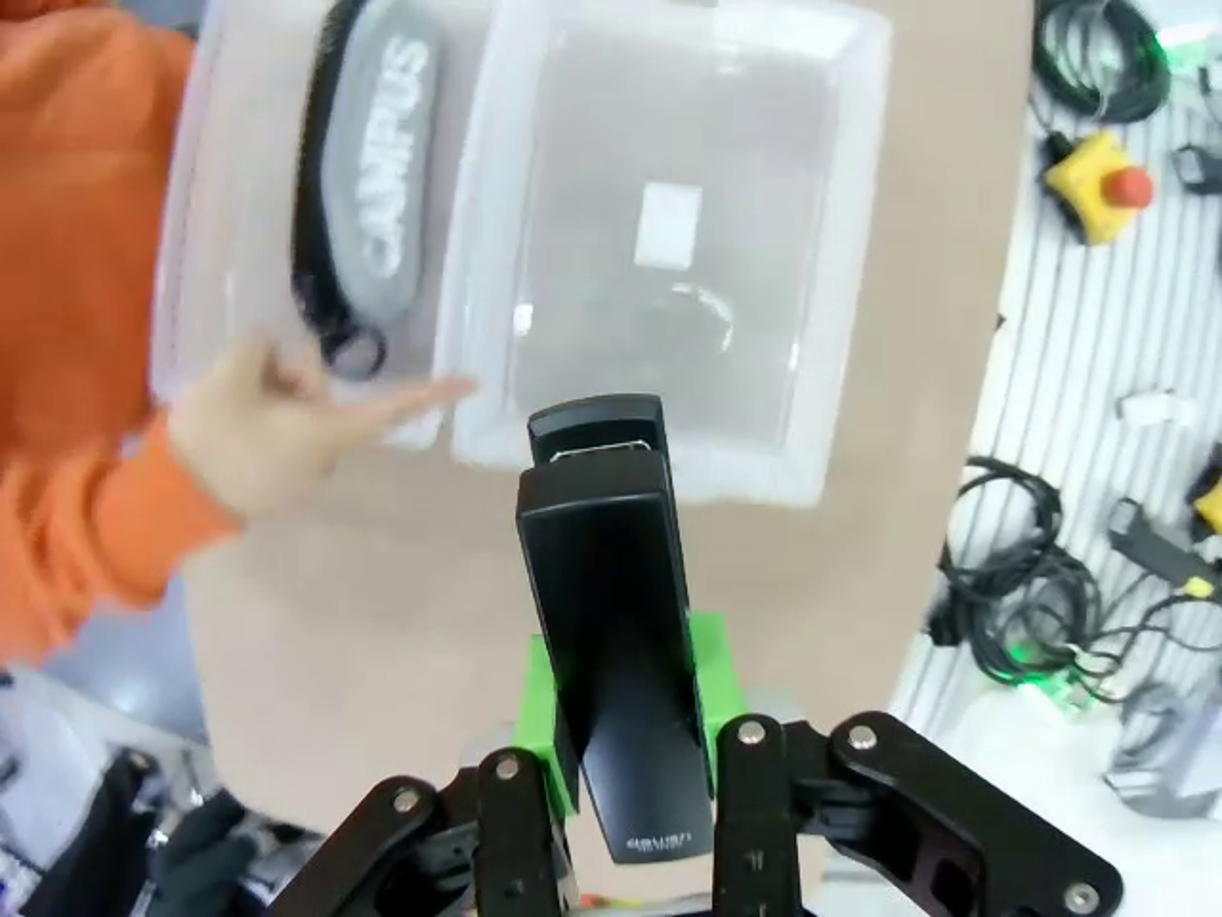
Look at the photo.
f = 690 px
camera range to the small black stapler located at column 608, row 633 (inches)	4.8
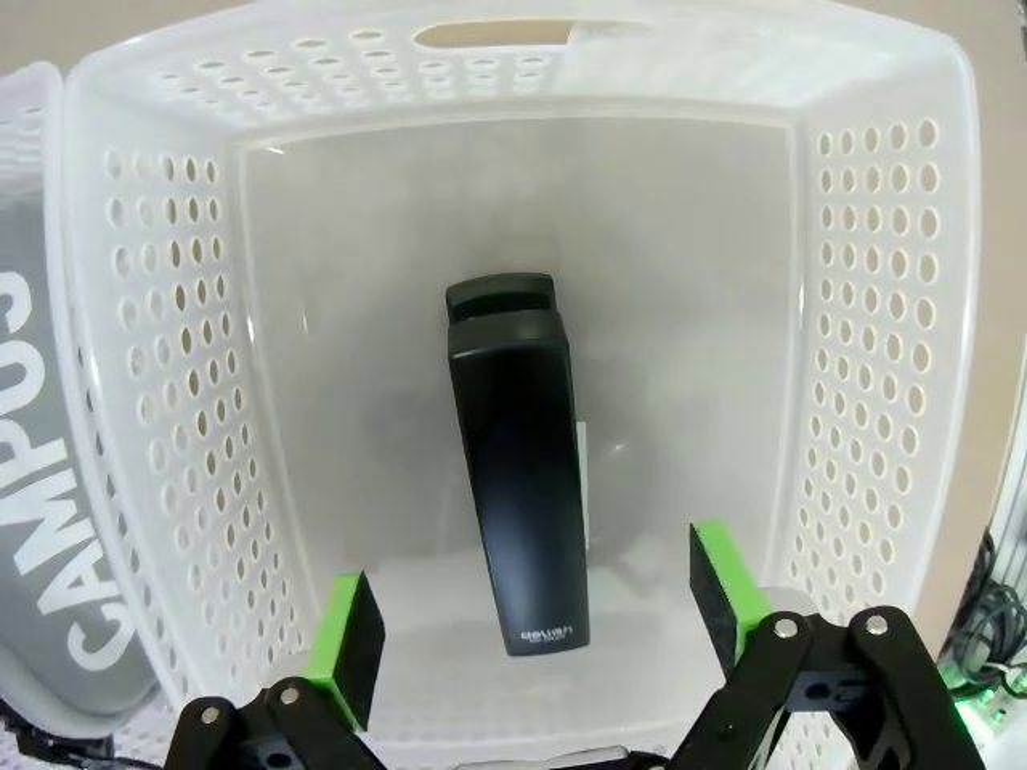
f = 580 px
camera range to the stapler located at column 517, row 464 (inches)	5.6
